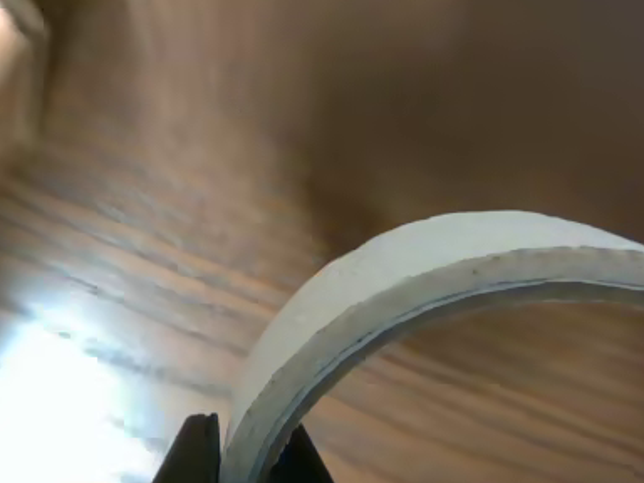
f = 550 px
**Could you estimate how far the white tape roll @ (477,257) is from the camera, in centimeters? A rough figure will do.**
7 cm, roughly.

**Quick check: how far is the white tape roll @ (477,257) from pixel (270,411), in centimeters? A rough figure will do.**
Just about 3 cm.

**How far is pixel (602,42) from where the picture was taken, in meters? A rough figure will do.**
Approximately 0.17 m.

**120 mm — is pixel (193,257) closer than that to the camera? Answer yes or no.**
no

